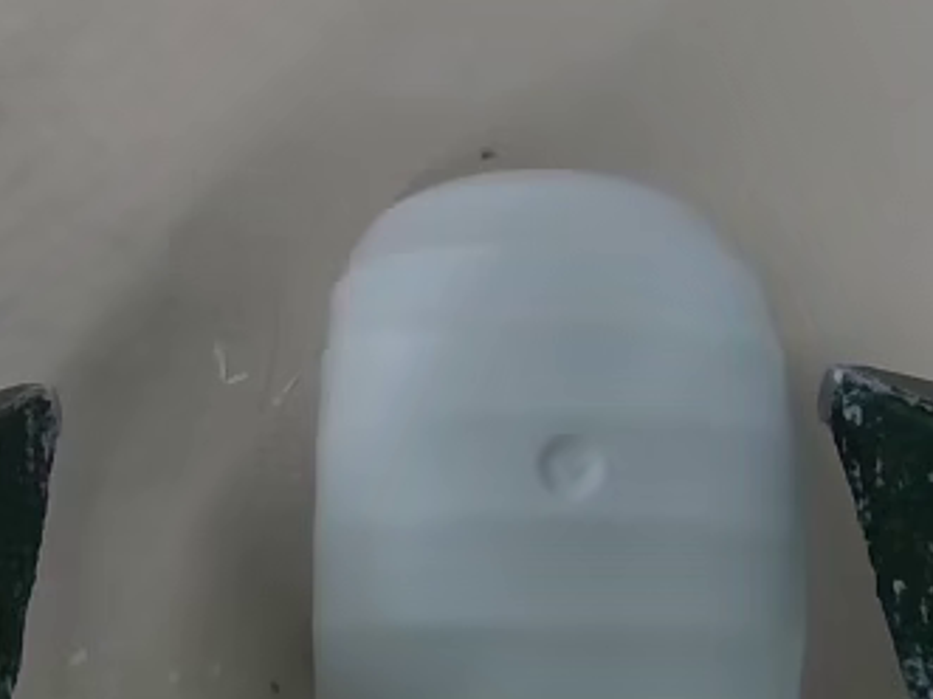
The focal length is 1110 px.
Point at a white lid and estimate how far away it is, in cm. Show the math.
Pixel: (556, 531)
Edges: (314, 528), (799, 528)
Size in pixels = 799 - 314 = 485 px
Physical size ≈ 4.0 cm
Distance from the camera = focal length × physical size / size in pixels = 1110 × 4.0 / 485 = 9.2 cm
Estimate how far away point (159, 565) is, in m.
0.102
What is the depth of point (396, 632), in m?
0.084
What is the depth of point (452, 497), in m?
0.086
